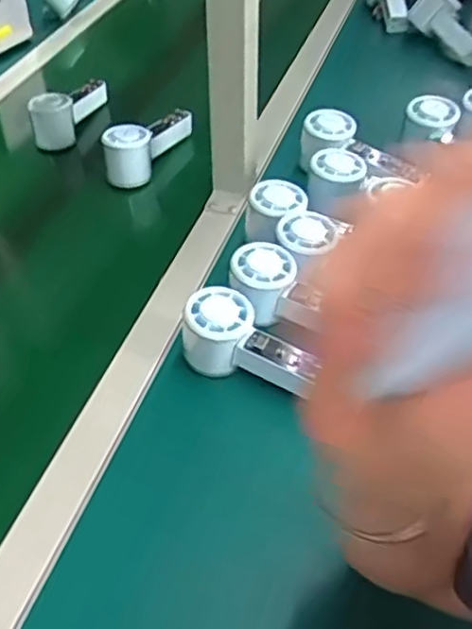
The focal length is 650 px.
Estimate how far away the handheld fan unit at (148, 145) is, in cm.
83.3
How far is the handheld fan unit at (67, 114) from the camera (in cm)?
90.1
